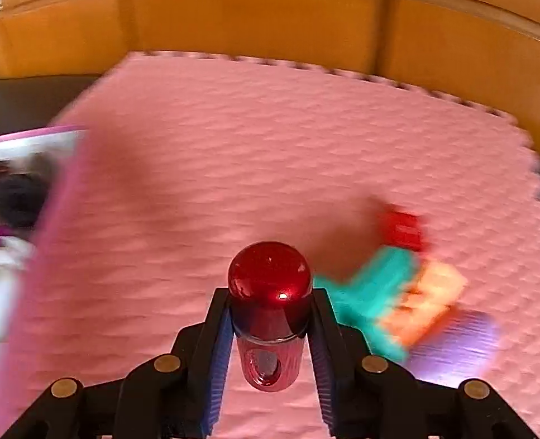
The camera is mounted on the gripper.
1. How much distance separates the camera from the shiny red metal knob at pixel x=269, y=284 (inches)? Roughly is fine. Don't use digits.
four inches
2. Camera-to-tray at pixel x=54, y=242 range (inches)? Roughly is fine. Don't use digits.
nine inches
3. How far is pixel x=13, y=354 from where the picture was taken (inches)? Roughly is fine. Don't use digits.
seven inches
